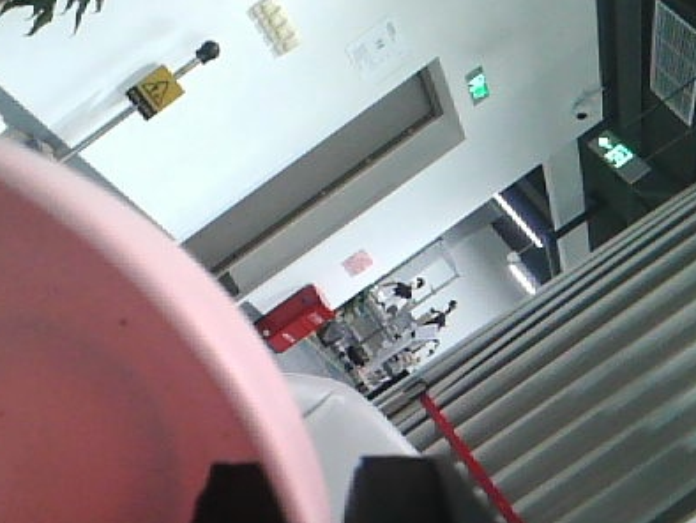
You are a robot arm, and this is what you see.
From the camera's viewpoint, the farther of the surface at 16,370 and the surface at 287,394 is the surface at 16,370.
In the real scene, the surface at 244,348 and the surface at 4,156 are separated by 35 millimetres, point to point.
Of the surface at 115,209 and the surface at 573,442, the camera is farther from the surface at 573,442.
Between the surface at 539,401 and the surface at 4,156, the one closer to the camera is the surface at 4,156.
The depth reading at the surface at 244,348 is 105 millimetres.
